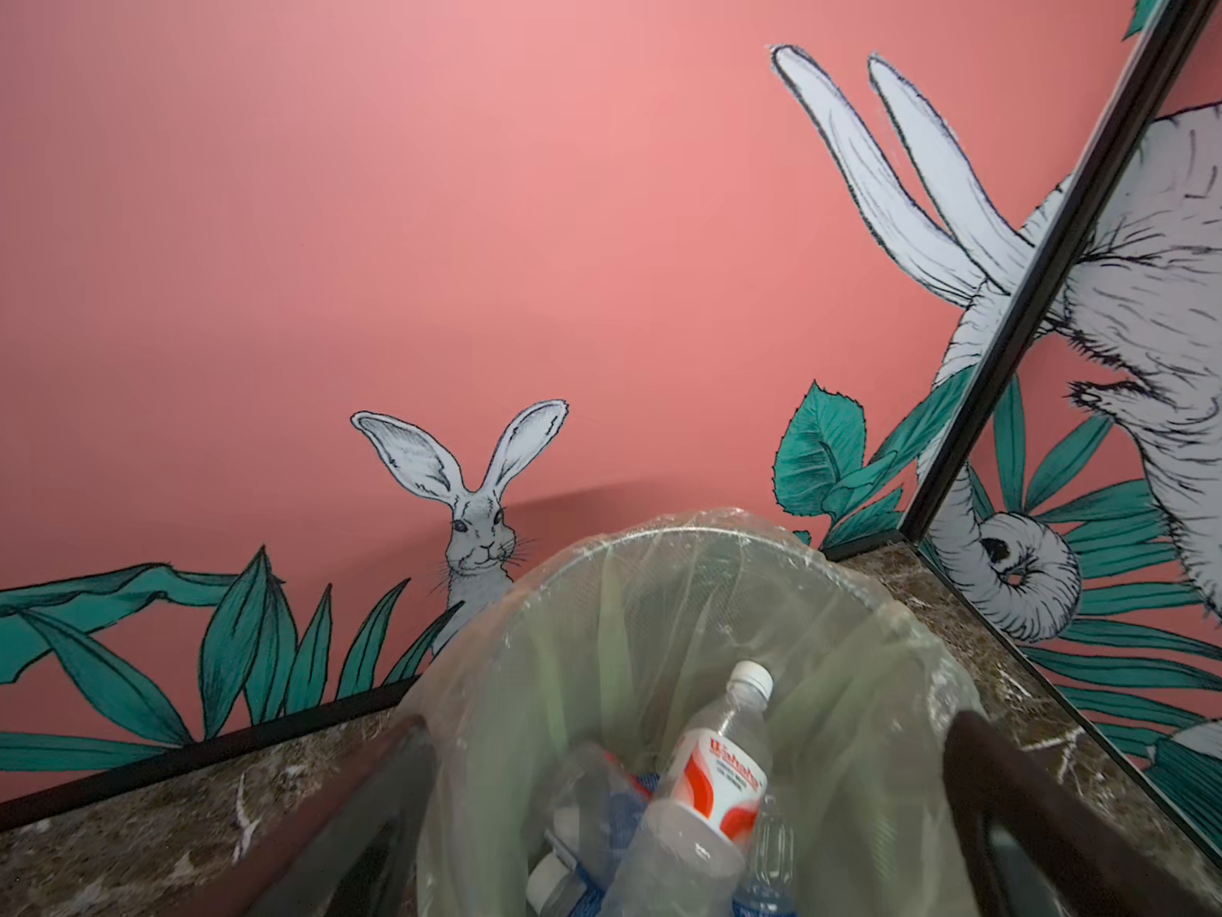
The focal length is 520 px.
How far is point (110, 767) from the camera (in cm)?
45.0
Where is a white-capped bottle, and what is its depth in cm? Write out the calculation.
Position in the image: (681, 872)
Endpoints: (659, 784), (752, 826)
Size in the image = √((752 − 659)² + (826 − 784)²) = 102 px
Physical size ≈ 5.9 cm
Distance = focal length × physical size ÷ size in the image = 520 × 5.9 ÷ 102 = 30.1 cm
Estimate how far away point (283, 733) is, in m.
0.493
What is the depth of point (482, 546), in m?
0.514
